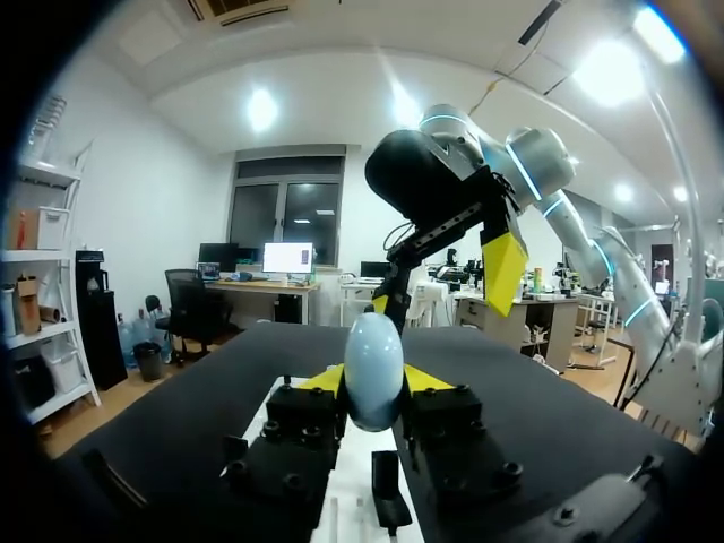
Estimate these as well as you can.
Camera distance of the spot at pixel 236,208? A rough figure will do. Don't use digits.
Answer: nine feet
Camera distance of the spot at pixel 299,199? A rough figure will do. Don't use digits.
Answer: nine feet
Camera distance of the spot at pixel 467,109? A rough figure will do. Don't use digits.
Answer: six feet
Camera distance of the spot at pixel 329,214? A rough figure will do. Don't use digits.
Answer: nine feet
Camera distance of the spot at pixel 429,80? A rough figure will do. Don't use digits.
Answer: five feet
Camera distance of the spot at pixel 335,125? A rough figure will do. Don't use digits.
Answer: eight feet
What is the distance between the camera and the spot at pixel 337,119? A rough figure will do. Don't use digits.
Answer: seven feet
